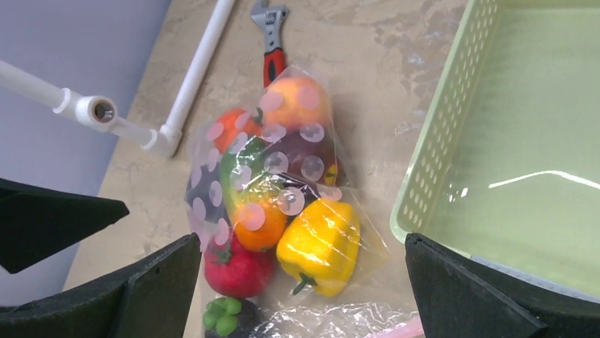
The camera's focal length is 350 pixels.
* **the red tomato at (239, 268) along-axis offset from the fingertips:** 10.5 cm
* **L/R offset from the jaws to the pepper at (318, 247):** Right 1.3 cm
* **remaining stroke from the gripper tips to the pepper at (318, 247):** 9.9 cm
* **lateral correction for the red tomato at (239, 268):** Left
